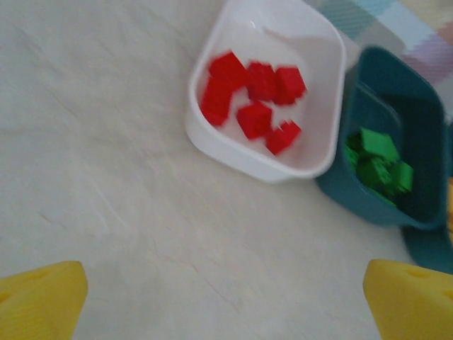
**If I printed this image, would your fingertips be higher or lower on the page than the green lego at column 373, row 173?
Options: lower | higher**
lower

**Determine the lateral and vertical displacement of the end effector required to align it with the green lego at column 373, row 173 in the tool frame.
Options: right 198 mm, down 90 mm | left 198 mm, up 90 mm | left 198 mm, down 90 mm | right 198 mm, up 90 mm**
right 198 mm, down 90 mm

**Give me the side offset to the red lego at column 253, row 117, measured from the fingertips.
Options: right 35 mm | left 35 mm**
right 35 mm

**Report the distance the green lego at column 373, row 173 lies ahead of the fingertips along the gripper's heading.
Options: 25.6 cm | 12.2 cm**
25.6 cm

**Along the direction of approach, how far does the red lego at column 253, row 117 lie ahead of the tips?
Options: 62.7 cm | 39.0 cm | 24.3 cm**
24.3 cm

